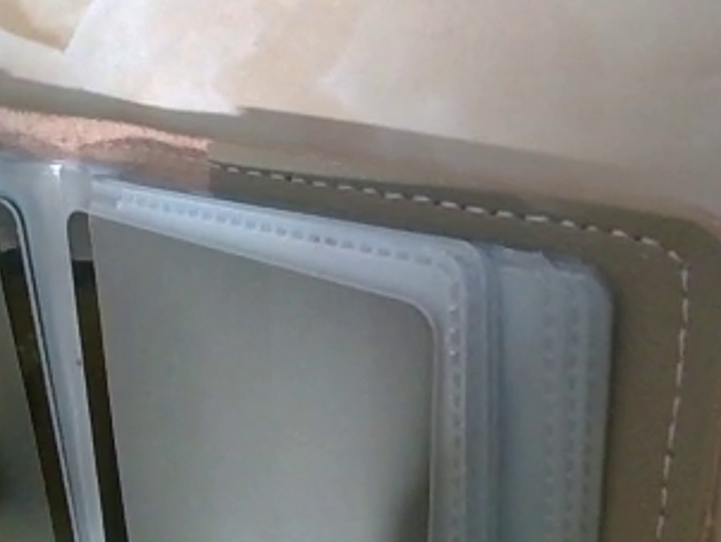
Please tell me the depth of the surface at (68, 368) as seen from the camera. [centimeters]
I'd estimate 12.6cm.
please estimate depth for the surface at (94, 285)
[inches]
It's roughly 4.6in from the lens.
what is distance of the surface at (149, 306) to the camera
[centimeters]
I'd say 11.1cm.
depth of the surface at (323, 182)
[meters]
I'd estimate 0.101m.
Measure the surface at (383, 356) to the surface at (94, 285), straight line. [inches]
~1.7in
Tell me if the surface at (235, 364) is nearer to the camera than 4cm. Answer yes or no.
No.
